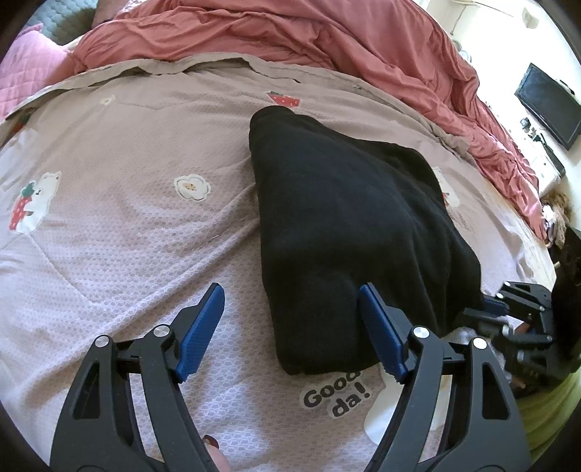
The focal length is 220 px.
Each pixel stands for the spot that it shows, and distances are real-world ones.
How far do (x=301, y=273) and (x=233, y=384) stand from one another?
0.262ft

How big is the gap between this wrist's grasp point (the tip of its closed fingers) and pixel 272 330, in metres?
0.03

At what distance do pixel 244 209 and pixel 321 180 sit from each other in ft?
0.24

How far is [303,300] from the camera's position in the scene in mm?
110

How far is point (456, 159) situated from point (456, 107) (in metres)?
0.37

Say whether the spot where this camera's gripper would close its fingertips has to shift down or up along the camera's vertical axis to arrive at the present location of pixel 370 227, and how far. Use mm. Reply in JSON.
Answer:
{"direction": "up", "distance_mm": 37}

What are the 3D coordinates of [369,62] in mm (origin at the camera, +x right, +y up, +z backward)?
(198, 422, -412)

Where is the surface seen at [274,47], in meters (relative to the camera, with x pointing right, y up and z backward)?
(-0.038, 0.451, -0.408)

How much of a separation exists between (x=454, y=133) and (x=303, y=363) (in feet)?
2.29

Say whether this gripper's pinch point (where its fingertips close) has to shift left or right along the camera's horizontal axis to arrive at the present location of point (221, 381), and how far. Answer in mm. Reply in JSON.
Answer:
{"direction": "left", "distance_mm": 40}

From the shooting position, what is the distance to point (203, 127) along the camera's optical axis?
0.24 metres

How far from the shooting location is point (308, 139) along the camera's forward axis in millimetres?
176

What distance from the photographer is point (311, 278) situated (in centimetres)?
11.5

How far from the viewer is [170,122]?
0.23 meters

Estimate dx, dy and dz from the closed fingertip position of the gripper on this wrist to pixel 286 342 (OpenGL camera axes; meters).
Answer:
(-0.001, -0.021, 0.026)

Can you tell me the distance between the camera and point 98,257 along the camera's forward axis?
12.6 cm

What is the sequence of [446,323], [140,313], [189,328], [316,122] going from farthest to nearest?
[316,122]
[446,323]
[140,313]
[189,328]

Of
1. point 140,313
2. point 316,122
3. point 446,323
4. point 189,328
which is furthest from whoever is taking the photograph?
point 316,122

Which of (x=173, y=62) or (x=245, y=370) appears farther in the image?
(x=173, y=62)

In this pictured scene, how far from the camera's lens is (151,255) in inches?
5.57

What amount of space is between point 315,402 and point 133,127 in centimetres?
34.1

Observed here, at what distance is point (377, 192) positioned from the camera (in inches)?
5.93

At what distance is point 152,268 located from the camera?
0.14 metres

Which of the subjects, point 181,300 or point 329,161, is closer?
point 181,300

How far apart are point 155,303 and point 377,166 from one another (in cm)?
20.0

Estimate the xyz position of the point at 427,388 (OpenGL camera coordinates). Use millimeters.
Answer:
(41, -46, -44)

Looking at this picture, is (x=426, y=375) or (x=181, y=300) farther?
(x=181, y=300)
